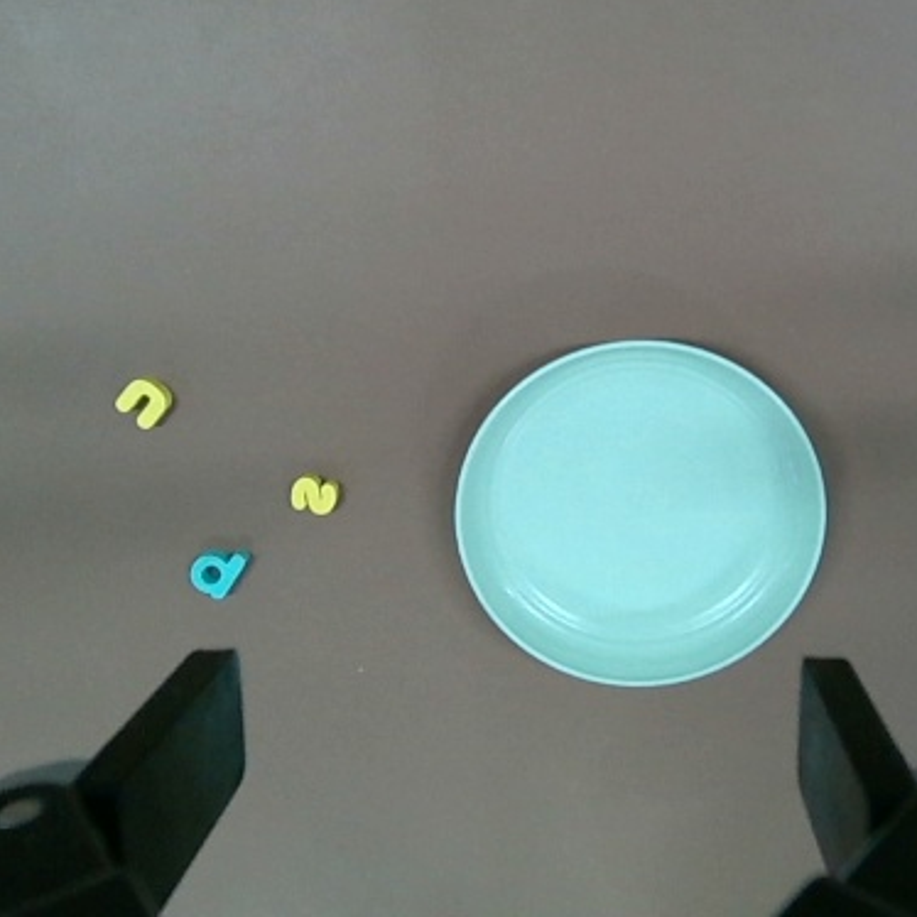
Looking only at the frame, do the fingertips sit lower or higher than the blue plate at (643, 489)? lower
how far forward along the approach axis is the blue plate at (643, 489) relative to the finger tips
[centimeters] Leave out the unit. 35.5
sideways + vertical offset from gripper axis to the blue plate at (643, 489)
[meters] right 0.043; down 0.068
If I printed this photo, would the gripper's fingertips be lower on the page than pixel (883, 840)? no
